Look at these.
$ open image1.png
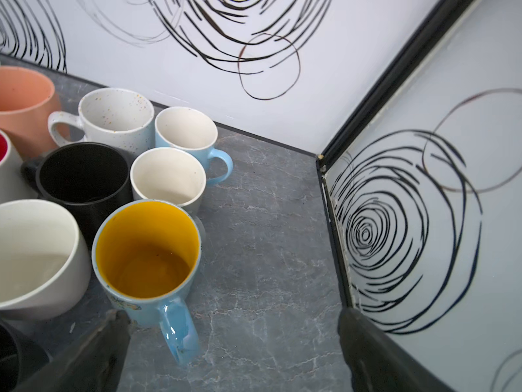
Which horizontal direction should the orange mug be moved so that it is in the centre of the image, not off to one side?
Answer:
right
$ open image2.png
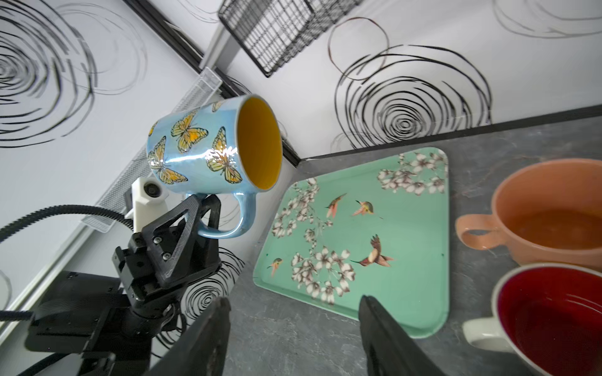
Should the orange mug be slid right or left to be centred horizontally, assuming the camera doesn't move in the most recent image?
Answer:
left
